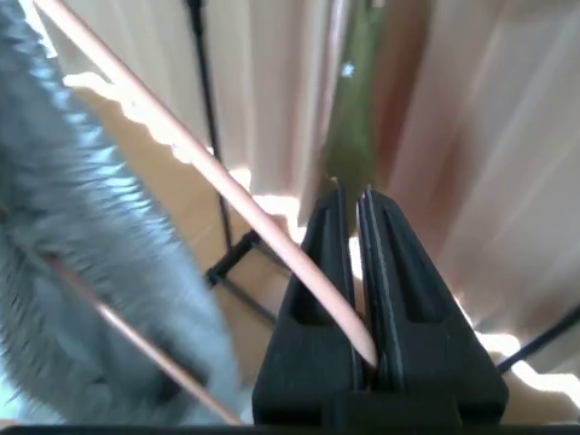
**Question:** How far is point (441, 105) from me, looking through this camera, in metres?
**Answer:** That's 0.70 m.

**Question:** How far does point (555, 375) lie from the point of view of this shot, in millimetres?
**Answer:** It's about 1041 mm away.

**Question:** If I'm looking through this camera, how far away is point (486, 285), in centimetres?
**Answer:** Its depth is about 98 cm.

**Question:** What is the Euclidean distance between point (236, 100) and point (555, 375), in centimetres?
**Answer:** roughly 113 cm

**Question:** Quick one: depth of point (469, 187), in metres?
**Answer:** It's 0.80 m away.

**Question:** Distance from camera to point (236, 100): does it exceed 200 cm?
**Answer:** No.

